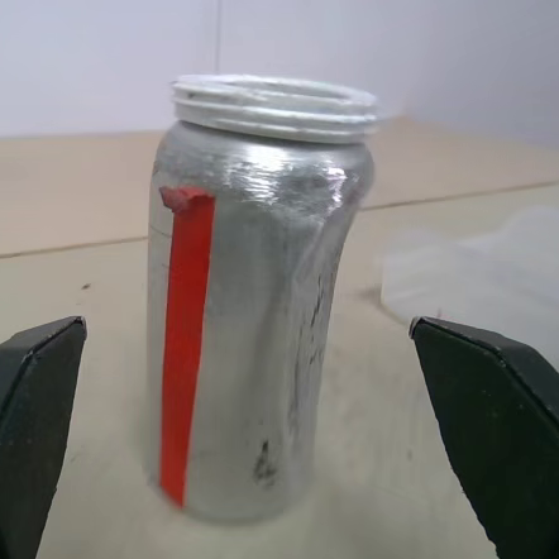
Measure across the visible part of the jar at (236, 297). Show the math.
Actual size ≈ 11.7 cm
Edges: (192, 513), (282, 77)
Size in the image = √((282 − 192)² + (513 − 77)²) = 445 px
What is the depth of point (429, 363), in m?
0.10
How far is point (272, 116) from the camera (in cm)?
9.9
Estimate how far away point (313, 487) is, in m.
0.15
